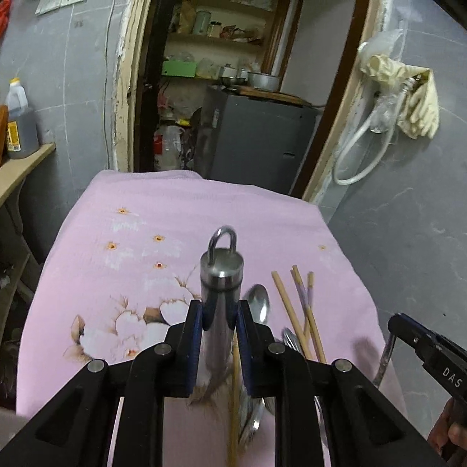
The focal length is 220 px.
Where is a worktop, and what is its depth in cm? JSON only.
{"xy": [149, 215], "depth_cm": 31.6}
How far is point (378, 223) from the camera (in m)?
0.601
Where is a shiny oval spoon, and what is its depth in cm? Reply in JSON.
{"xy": [258, 304], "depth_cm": 23.8}
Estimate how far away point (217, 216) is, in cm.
34.6
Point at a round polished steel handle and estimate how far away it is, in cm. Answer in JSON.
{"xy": [220, 287], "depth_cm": 9.6}
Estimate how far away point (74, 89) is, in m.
0.386
